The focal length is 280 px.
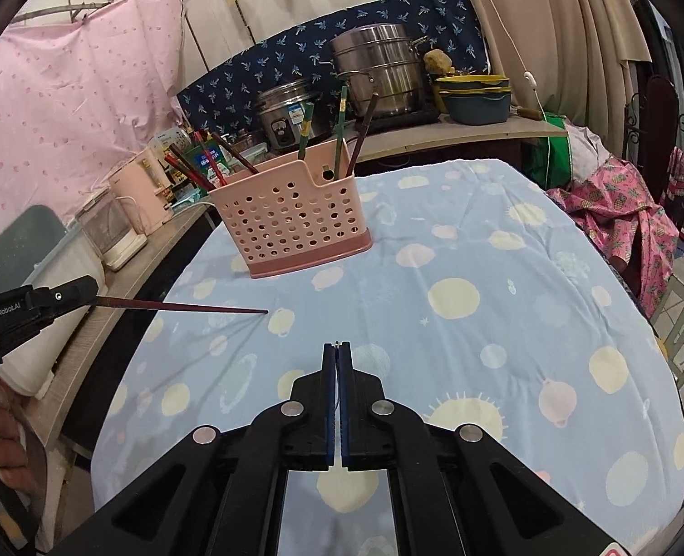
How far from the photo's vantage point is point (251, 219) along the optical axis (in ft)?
1.14

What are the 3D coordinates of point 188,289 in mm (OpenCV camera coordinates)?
(-270, 19, 444)

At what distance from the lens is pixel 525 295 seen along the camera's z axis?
24.3 cm

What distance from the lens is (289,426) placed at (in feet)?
0.23

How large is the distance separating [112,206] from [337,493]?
95.4cm

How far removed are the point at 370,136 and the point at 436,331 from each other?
2.457 ft

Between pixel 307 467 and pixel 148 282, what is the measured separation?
0.76m

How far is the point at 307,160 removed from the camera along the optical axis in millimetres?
361

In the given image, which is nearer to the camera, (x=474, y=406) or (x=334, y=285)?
(x=474, y=406)

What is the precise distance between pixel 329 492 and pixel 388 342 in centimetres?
14.5

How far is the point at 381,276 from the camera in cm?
32.7

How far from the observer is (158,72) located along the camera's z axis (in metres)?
0.82

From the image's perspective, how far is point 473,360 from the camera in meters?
0.22

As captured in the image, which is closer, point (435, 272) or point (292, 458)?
point (292, 458)

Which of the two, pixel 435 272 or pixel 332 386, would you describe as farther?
pixel 435 272

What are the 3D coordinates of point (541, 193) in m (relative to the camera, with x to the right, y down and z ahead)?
(0.335, -0.143, 0.371)

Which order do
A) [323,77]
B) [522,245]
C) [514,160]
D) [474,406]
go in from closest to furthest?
[474,406]
[522,245]
[514,160]
[323,77]

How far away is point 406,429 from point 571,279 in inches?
11.43

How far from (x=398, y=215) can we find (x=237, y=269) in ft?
0.89

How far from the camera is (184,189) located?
93.7 cm

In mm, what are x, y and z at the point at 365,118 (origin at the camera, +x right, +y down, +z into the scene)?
(25, -168, 262)

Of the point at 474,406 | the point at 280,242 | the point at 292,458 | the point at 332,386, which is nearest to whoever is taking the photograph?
the point at 292,458

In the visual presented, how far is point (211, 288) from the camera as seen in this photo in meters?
0.42
